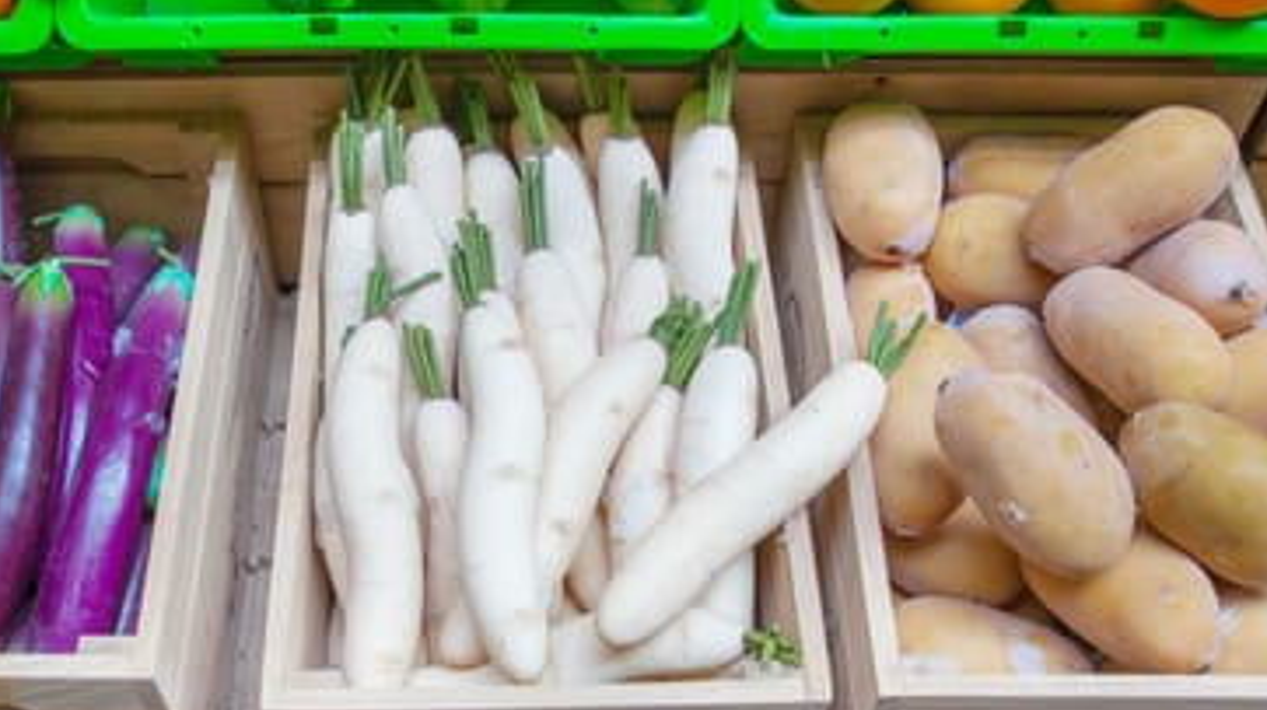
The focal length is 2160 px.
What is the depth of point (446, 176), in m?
1.223
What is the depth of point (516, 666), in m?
1.042
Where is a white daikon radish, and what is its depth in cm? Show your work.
Location: (498, 466)
Edge pixels: (481, 225), (516, 680)
Apparent size = √((516 − 481)² + (680 − 225)²) = 456 px
Actual size ≈ 22.6 cm
Distance from the camera = focal length × actual size / apparent size = 2160 × 22.6 / 456 = 107.1 cm
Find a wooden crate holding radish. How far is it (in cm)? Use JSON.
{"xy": [568, 673], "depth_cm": 107.0}
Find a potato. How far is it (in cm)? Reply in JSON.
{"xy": [1233, 494], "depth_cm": 103.2}
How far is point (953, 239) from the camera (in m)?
1.196
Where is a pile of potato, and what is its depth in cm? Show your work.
Location: (1093, 396)
Edge pixels: (918, 110), (1219, 669)
Apparent size = √((1219 − 918)² + (669 − 110)²) = 635 px
Actual size ≈ 32.4 cm
Distance from the camera = focal length × actual size / apparent size = 2160 × 32.4 / 635 = 110.2 cm
